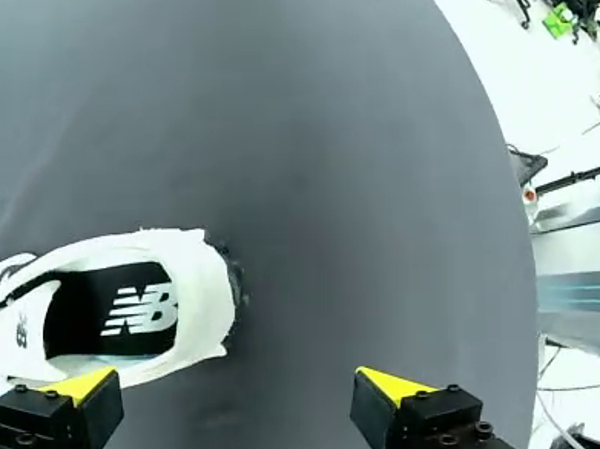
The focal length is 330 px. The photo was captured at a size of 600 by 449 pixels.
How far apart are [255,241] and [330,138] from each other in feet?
0.360

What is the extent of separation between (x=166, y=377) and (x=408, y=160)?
276mm

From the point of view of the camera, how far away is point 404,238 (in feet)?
0.885

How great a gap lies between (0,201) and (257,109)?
0.815 ft

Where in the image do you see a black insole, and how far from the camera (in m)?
(82, 311), 0.166 m

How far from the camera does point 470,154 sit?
0.307m

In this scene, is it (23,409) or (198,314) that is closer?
(23,409)

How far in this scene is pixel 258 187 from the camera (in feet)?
0.819

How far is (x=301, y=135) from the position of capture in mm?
266

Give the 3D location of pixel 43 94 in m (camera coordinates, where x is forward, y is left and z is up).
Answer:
(0.224, 0.239, 0.137)

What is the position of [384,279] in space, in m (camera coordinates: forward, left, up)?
(0.259, -0.071, -0.044)

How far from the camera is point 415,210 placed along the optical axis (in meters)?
0.277

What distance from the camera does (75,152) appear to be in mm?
222

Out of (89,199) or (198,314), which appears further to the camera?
(89,199)

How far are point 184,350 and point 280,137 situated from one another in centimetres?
18.7

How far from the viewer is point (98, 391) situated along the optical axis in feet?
0.250

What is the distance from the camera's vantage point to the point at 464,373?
0.863 feet

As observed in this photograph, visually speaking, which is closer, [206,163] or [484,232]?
[206,163]
